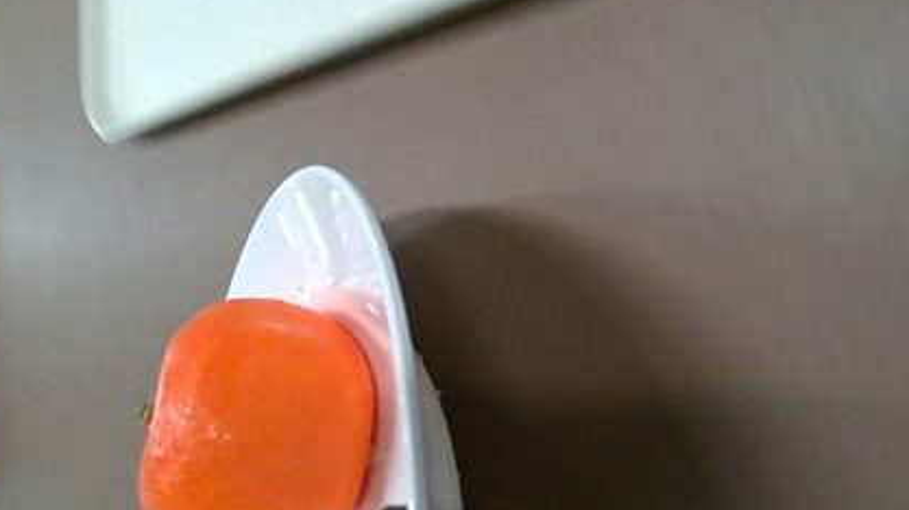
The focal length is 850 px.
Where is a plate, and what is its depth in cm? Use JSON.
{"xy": [314, 251], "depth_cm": 22.7}
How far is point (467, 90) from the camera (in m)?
0.250
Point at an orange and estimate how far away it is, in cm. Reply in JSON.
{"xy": [258, 447], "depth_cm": 18.8}
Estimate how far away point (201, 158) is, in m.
0.367
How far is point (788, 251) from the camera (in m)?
0.180
